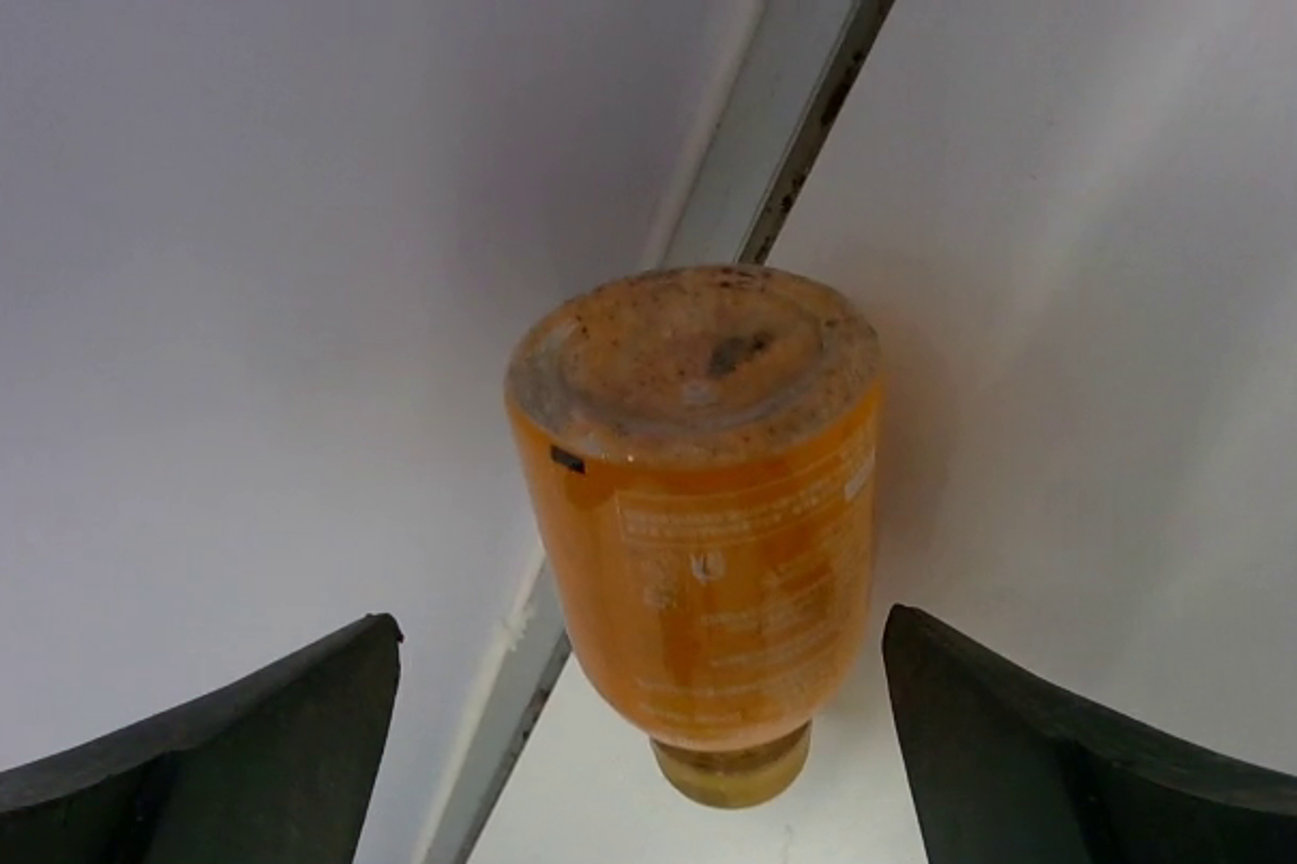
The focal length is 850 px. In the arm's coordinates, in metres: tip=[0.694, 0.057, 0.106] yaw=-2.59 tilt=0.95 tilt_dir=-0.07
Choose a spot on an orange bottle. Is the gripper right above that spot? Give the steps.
Orange bottle: at (693, 406)
Where the gripper would land: (641, 630)
Error right in the picture: about 0.010 m
Error up in the picture: about 0.041 m
Picture right, in the arm's axes = (cos(yaw), sin(yaw)) = (cos(-2.59), sin(-2.59)) = (-0.852, -0.524)
Picture up, in the arm's axes = (-sin(yaw), cos(yaw)) = (0.524, -0.852)
Move = error right * picture right + error up * picture up = 0.010 * (-0.852, -0.524) + 0.041 * (0.524, -0.852) = (0.013, -0.040) m
Target = tip + move = (0.694, 0.057) + (0.013, -0.040) = (0.707, 0.017) m
Distance to move = sqrt(0.013^2 + (-0.040)^2) = 0.042 m
Lined up (within 0.02 m)? 0.042 >= 0.02, so no
